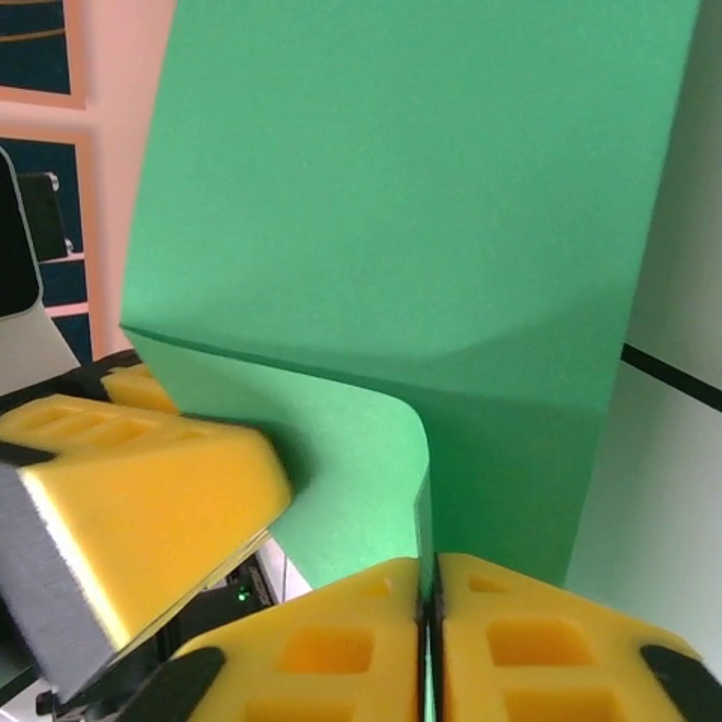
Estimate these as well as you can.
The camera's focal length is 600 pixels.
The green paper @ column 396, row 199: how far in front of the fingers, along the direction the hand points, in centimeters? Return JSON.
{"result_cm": 3.3}
